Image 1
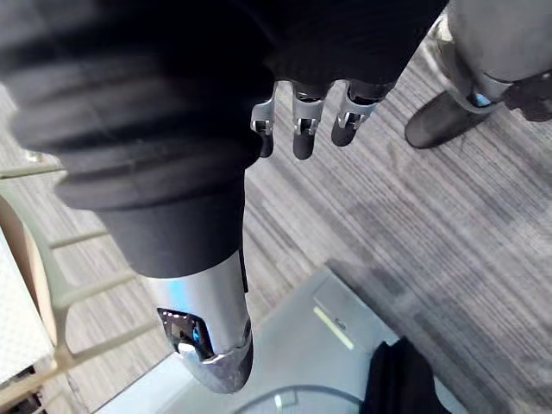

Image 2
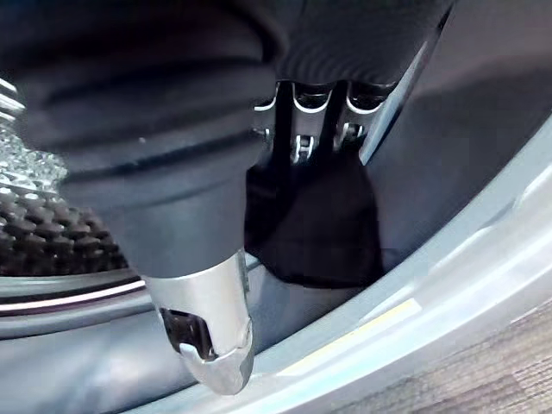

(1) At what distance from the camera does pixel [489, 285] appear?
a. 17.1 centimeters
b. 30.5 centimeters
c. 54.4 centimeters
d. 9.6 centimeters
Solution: d
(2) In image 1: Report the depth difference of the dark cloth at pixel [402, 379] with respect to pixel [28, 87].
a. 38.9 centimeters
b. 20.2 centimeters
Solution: a
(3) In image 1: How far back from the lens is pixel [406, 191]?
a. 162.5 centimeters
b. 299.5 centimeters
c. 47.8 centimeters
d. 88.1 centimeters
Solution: c
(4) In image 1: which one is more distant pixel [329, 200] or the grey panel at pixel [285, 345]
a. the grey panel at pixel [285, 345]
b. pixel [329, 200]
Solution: b
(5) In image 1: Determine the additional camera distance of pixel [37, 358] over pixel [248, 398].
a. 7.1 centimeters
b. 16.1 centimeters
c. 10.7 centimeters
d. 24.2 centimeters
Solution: b
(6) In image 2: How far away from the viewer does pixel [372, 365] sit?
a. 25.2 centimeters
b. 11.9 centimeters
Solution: b
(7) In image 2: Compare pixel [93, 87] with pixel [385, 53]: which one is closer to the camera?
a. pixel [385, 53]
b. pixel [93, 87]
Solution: b
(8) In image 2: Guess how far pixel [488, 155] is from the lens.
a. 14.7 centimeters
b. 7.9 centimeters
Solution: b
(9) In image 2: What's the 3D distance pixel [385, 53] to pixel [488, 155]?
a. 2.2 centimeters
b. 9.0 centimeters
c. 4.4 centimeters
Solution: c
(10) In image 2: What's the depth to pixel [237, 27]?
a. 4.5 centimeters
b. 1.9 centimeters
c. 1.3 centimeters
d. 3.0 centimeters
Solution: a
